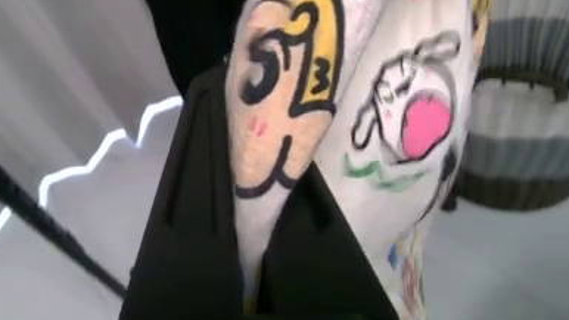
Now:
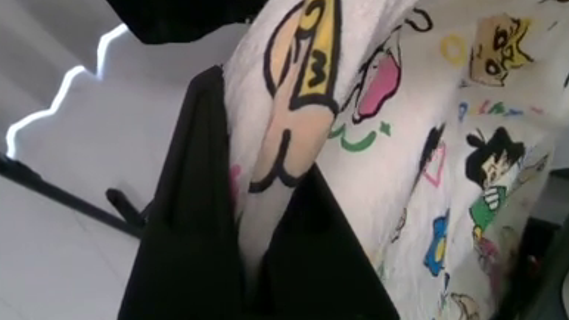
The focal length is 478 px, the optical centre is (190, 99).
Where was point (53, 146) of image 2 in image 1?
[83, 205]
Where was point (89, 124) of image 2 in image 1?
[122, 192]
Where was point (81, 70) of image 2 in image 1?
[123, 135]
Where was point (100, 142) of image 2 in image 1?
[131, 212]
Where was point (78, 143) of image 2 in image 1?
[109, 209]
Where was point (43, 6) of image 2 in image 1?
[103, 73]
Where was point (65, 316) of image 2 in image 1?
out of view
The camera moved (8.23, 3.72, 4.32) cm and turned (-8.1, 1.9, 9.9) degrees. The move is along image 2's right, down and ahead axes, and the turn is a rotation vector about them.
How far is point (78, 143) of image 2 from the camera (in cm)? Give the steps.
Same point in image 1: (109, 209)
Lens distortion: small
Without the rotation = (109, 209) rotated by (8.1, -1.9, -9.9) degrees = (109, 154)
Disparity in x = 109 − 78 = 31 px
Pixels from centre = 109 − 190 = -81 px
Depth = (focal length × move right − pixels from centre × move ahead) ÷ disparity = (478 × 8.23 − (-81) × 4.32) ÷ 31 = (3933.94 − (-349.92)) ÷ 31 = 4283.86 ÷ 31 = 138.2 cm
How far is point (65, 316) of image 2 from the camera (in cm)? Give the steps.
Same point in image 1: out of view, so can't triangulate
Depth by eye ≈ 117.0 cm
